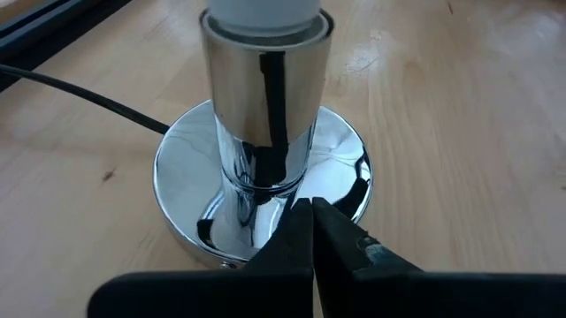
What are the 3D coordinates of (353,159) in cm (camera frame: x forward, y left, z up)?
(13.9, -3.3, 0.1)

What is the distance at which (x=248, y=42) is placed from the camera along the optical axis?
0.066 metres

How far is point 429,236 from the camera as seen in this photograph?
0.177 m

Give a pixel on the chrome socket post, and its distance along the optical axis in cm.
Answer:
(264, 115), 8.0 cm

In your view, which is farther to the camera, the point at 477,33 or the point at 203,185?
the point at 477,33

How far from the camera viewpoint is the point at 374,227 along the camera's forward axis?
6.98 inches

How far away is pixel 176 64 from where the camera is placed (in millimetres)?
269

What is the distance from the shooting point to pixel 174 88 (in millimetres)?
248

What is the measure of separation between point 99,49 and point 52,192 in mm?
157

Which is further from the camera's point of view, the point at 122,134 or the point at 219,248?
the point at 122,134

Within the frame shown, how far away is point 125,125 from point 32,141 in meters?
0.060

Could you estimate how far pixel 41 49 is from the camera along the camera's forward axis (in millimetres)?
242

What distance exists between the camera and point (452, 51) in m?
0.317

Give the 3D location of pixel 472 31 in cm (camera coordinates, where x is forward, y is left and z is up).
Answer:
(35.0, -23.2, 16.1)

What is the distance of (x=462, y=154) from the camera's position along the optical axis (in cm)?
22.3

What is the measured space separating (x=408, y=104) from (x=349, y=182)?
0.521 ft

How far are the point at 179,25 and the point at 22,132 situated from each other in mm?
182

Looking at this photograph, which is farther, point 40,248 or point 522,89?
point 522,89
